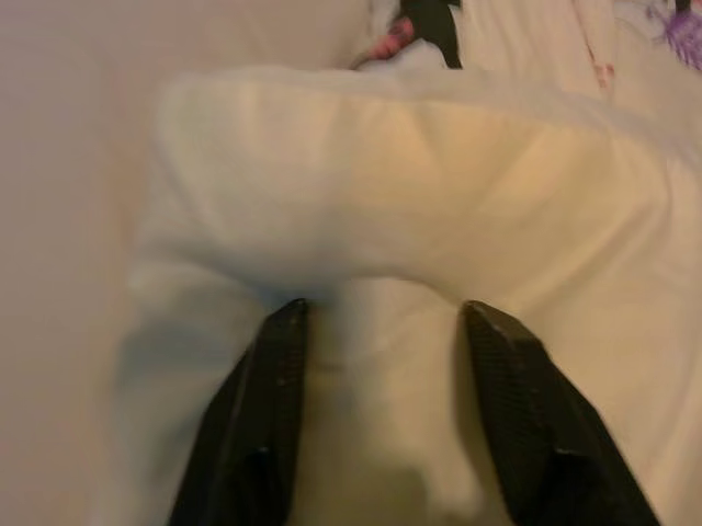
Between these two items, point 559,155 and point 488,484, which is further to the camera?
point 559,155

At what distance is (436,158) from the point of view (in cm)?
10.3

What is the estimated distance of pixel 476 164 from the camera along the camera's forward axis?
4.18 inches

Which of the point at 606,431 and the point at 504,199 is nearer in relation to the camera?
the point at 606,431

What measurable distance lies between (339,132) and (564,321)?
0.241 ft

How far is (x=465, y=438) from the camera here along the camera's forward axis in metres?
0.095

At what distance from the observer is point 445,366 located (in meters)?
0.100

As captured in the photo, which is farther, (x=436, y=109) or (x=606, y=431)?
(x=436, y=109)

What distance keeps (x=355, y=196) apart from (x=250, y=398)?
4.8 cm

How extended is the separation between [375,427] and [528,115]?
3.27 inches

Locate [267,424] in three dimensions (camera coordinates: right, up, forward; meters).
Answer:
(-0.014, -0.026, 0.071)

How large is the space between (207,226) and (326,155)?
0.104 ft

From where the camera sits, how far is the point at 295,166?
0.100 metres

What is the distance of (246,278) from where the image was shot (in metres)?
0.105

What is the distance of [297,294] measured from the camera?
0.105 metres

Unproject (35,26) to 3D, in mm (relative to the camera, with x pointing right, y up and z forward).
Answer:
(-148, 108, 205)

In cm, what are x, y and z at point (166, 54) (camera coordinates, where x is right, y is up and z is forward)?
(-9.7, 10.5, 22.6)

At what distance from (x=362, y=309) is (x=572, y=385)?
4.3cm

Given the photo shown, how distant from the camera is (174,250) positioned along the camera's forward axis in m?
0.106

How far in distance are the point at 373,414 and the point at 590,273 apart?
0.070m

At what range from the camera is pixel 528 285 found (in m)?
0.113
